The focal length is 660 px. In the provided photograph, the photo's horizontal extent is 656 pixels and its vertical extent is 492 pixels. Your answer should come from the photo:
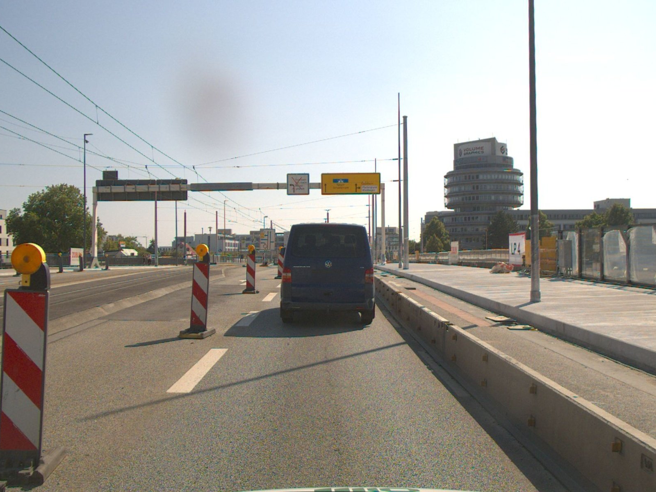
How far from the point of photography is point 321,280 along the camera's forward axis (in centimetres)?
1231

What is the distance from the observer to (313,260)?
12.3m

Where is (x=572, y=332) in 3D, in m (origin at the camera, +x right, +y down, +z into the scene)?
(4.41, 1.49, 11.93)

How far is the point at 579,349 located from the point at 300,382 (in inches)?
213

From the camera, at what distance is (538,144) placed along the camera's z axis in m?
16.6

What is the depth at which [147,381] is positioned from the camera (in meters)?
7.43

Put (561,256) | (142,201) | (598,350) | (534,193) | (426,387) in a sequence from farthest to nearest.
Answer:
(142,201)
(561,256)
(534,193)
(598,350)
(426,387)

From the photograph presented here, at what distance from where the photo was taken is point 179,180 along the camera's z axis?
66.2 m

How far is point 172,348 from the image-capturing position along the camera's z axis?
32.3 feet

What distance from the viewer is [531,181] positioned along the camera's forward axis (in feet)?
53.8

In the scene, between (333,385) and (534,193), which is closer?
(333,385)

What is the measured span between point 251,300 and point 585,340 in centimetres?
963

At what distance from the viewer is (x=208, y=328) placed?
11.6 metres

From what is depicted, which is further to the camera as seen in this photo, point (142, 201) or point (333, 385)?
point (142, 201)

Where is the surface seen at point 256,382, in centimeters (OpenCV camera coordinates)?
(-81, 148, 755)

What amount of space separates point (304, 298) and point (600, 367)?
17.4 feet

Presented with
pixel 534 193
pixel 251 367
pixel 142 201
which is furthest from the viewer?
pixel 142 201

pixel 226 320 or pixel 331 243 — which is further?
pixel 226 320

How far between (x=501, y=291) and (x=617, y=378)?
39.0 feet

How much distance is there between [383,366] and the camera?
853cm

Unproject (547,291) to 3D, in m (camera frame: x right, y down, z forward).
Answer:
(6.29, 1.24, 18.92)

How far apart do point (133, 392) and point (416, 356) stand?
402 centimetres

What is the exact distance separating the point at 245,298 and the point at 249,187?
154 feet
